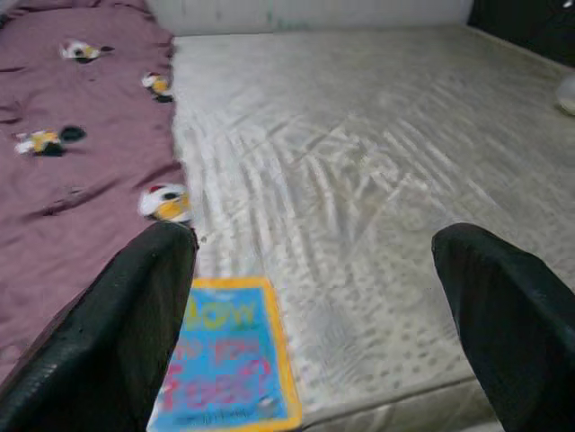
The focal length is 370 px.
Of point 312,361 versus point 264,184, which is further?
point 264,184

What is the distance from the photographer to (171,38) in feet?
3.666

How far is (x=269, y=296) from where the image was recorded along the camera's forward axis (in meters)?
0.451

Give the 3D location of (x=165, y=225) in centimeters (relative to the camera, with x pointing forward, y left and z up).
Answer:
(9.2, 3.0, -0.3)

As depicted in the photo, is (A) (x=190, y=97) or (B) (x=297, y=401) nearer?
(B) (x=297, y=401)

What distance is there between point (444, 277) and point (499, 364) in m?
0.028

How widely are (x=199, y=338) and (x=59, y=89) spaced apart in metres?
0.737

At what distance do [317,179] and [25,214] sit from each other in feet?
1.466

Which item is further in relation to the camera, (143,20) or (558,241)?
(143,20)

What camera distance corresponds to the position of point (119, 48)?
102.9 centimetres

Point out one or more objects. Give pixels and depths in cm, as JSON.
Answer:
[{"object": "book", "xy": [229, 365], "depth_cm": 37.3}]

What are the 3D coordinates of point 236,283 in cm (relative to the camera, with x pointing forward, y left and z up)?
(45.9, 6.3, -8.8)

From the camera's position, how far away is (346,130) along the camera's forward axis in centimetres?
78.4

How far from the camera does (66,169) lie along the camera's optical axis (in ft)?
2.003

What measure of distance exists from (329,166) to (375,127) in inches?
7.85

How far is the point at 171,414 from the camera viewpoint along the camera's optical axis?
0.325 m

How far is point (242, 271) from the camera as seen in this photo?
486 millimetres

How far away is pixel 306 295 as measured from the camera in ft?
1.508
